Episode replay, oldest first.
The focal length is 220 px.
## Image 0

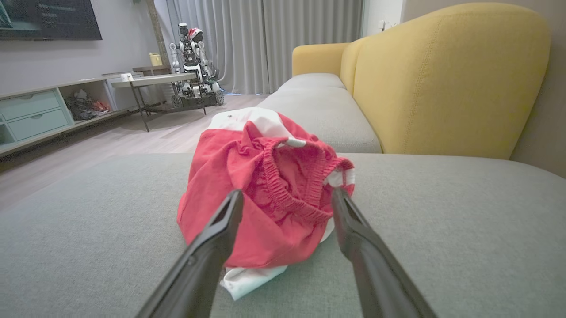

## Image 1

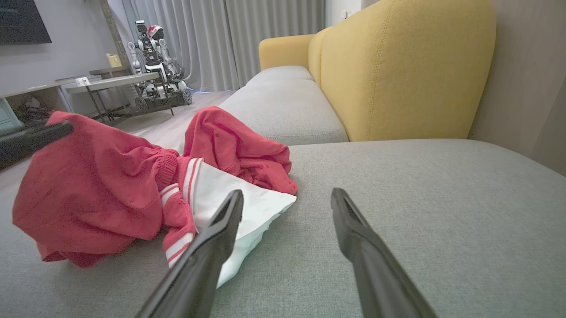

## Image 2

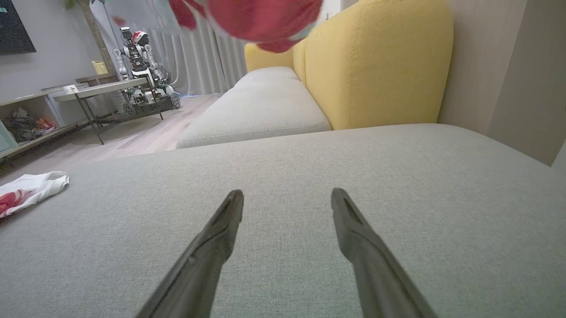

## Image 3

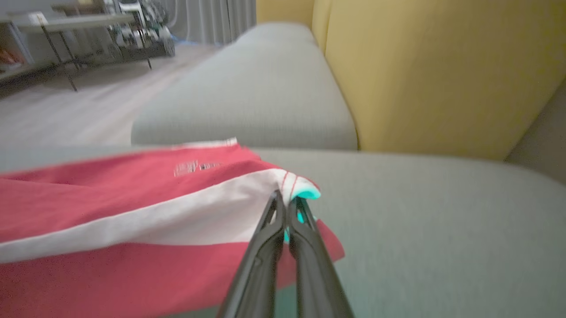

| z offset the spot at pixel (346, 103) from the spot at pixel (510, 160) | 22.6 cm |
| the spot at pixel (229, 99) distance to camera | 54.4 cm |
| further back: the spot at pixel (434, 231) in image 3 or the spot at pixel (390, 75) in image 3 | the spot at pixel (390, 75) in image 3 |
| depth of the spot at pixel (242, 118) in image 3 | 48.7 cm |
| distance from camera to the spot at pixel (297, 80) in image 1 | 141.0 cm |
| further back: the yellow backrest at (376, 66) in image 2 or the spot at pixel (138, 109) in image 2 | the spot at pixel (138, 109) in image 2 |
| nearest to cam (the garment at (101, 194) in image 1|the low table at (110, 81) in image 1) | the garment |
